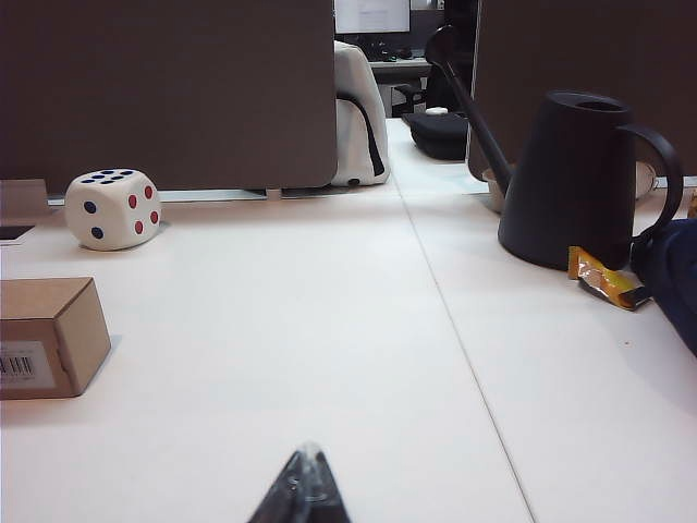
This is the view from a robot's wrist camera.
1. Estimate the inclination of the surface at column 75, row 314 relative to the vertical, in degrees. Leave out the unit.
2
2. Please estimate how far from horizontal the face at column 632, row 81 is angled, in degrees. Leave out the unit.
90
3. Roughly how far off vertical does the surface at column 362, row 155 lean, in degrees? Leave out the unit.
6
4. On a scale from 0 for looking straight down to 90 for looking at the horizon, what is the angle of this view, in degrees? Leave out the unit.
64
